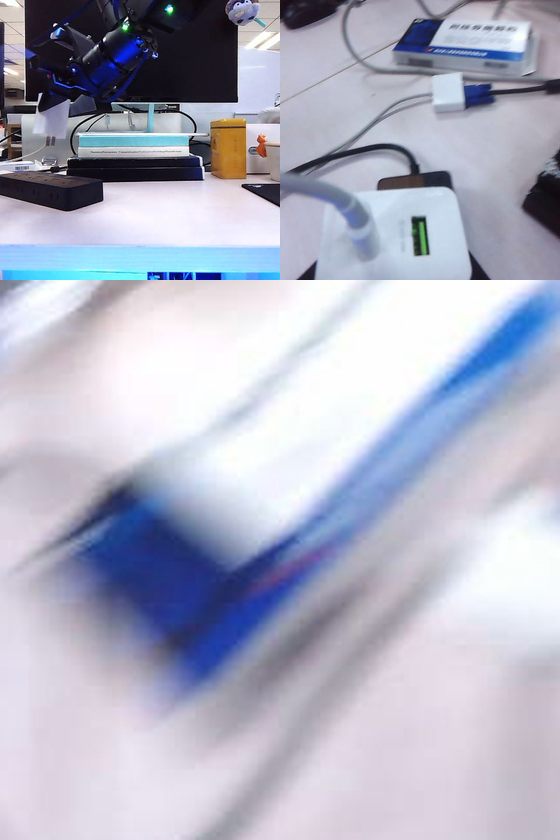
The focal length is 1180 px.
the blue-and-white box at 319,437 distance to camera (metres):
0.388
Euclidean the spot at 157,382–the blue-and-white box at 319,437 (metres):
0.110
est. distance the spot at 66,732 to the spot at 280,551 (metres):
0.099
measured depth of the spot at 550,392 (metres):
0.372
